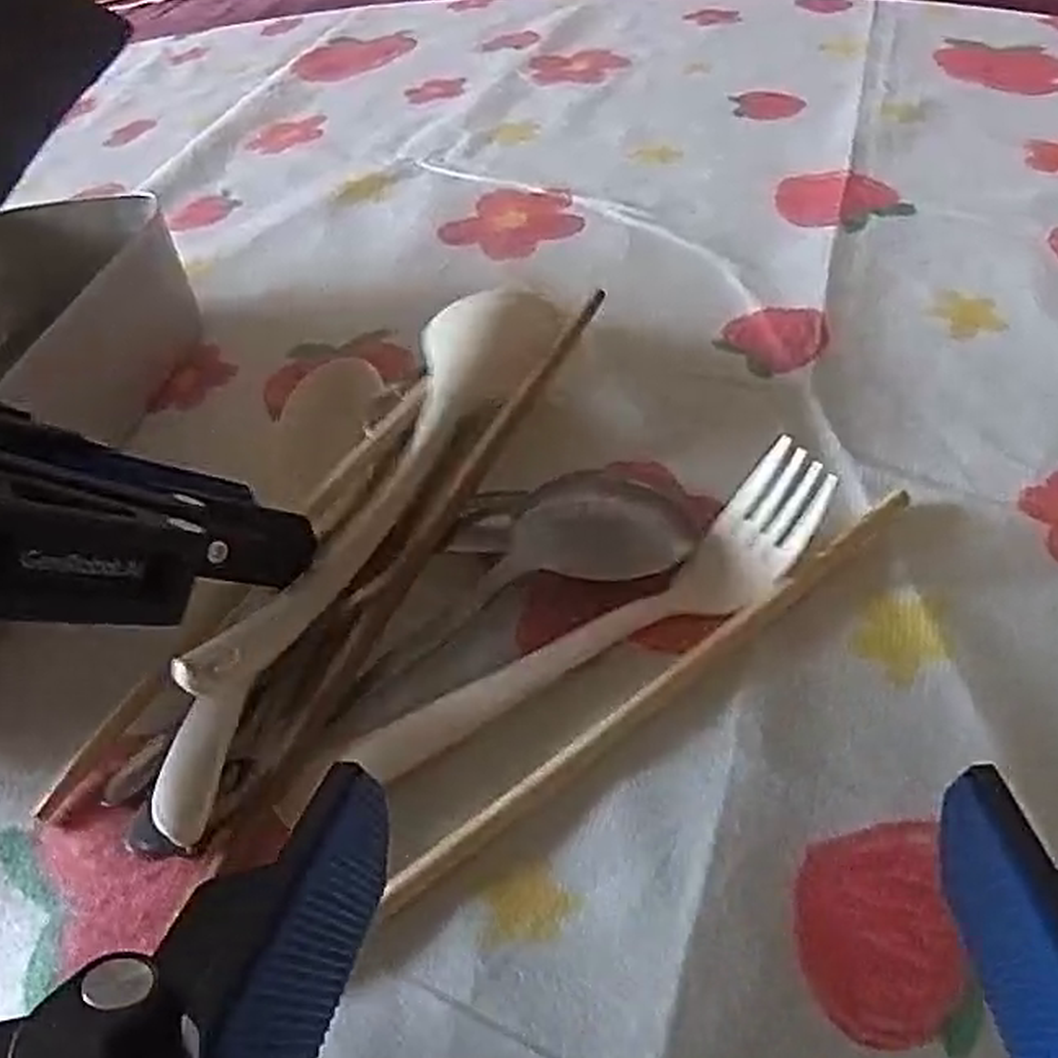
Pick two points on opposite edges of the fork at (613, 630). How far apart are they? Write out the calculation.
Actual span: about 12.2 cm
Edges: (427, 763), (833, 474)
Span in the image = sqrt((833 - 427)^2 + (763 - 474)^2) = 498 px
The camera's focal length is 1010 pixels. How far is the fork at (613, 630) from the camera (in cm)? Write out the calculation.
Distance from the camera = focal length * actual span / span in the image = 1010 * 12.2 / 498 = 24.7 cm
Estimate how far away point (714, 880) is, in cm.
19.4
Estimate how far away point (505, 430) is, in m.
0.274
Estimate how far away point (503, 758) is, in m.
0.217
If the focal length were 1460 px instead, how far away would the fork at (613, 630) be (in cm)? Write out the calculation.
Distance from the camera = focal length * actual span / span in the image = 1460 * 12.2 / 498 = 35.8 cm
